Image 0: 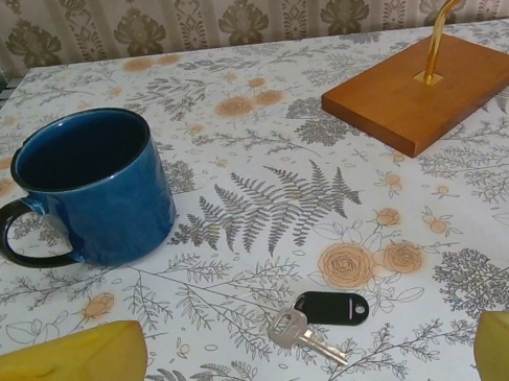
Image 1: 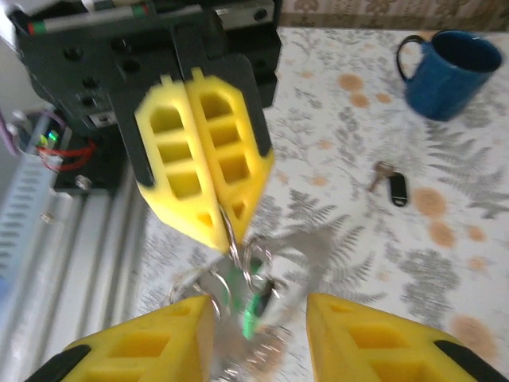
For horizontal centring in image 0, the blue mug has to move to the right.
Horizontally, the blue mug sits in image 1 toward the right.
